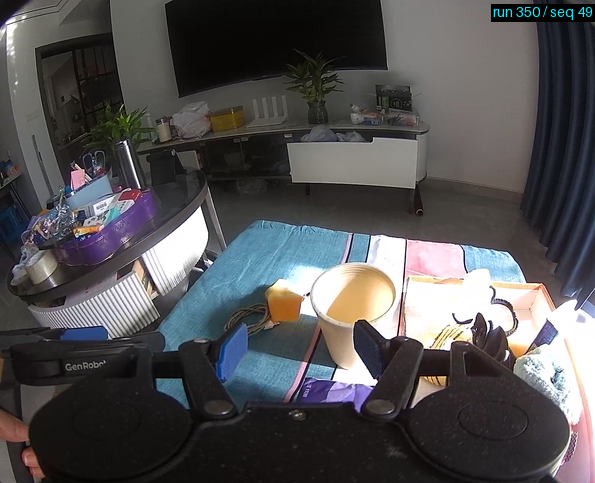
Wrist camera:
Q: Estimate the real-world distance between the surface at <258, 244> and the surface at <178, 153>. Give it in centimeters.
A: roughly 126.2cm
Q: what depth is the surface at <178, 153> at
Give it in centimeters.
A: About 144.7cm.
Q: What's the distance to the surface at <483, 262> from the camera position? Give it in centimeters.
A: Approximately 41.5cm.
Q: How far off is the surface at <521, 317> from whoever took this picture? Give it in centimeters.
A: 30.4cm, roughly.
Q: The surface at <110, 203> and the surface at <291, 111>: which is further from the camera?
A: The surface at <291, 111> is more distant.
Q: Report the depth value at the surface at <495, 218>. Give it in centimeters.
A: Looks like 119.6cm.
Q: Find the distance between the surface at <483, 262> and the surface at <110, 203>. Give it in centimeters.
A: About 82.9cm.
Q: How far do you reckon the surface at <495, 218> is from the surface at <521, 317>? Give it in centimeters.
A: Straight line: 118.2cm.
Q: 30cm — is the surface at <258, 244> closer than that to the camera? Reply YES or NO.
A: NO
